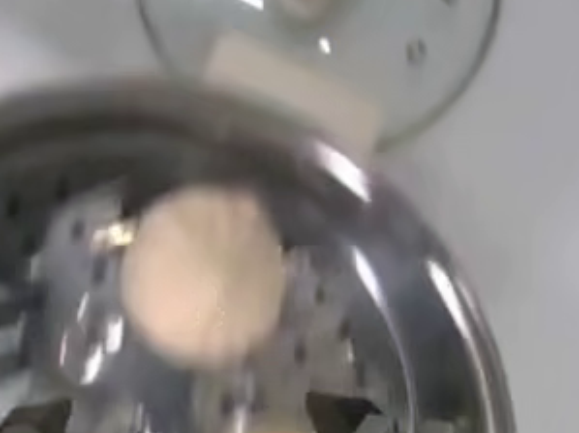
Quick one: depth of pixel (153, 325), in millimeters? Around 283 mm.
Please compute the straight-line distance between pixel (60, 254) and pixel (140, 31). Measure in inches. Around 9.2 in.
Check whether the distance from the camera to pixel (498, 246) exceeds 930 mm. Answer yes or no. No.
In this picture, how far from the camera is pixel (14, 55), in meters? Around 0.441 m.
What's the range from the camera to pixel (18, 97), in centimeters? Around 23.5 cm.
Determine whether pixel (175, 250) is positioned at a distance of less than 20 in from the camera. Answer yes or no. Yes.
